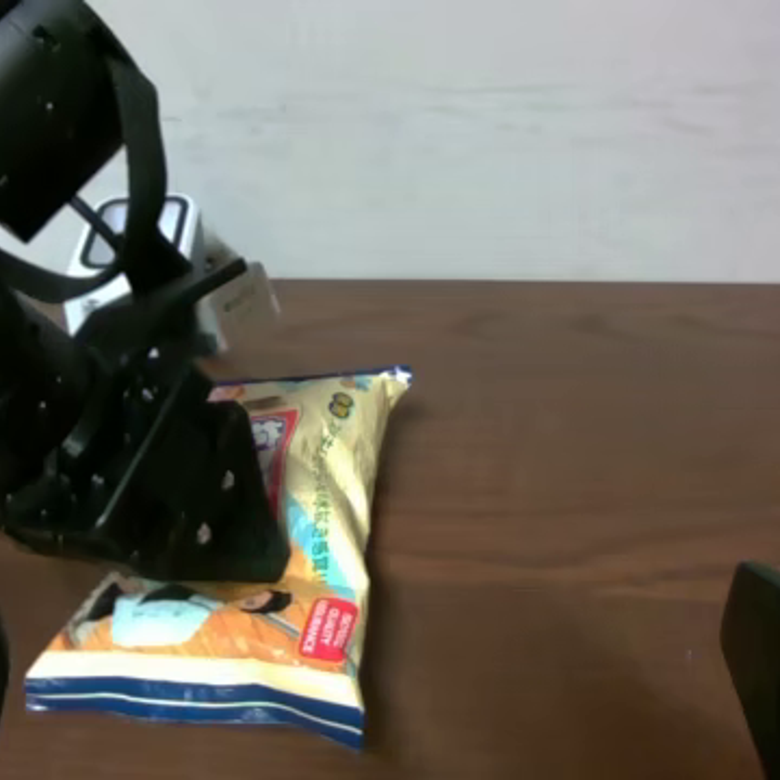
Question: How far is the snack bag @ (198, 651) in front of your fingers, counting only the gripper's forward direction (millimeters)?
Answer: 113 millimeters

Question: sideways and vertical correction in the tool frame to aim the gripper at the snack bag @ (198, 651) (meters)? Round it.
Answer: 0.05 meters to the left; 0.11 meters down

